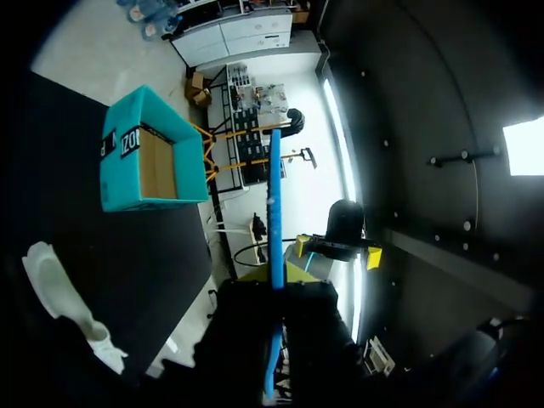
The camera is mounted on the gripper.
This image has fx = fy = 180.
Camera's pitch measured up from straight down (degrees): 89°
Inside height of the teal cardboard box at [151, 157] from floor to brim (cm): 14.8 cm
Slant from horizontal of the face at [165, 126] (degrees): 90°
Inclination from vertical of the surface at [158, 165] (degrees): 89°
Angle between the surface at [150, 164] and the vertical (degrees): 89°
